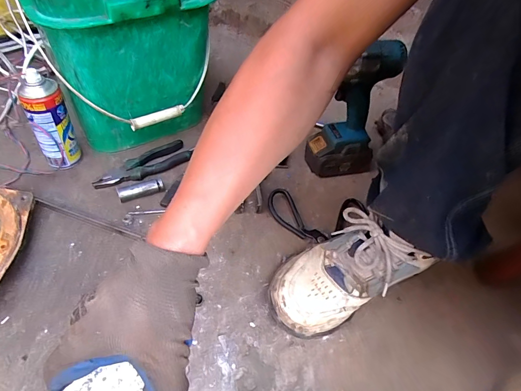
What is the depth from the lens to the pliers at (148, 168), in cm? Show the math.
Edges: (98, 189), (188, 149)
Actual size parallel to the image plane: about 19.1 cm
Size in pixels = sqrt((188 - 98)^2 + (189 - 149)^2) = 98 px
Focal length: about 330 px
Depth = focal length * actual size / size in pixels = 330 * 19.1 / 98 = 64.3 cm
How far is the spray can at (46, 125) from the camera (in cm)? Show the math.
Edges: (27, 68), (72, 167)
Actual size parallel to the image plane: about 19.5 cm
Size in pixels = sqrt((72 - 27)^2 + (167 - 68)^2) = 109 px
Depth = focal length * actual size / size in pixels = 330 * 19.5 / 109 = 59.0 cm
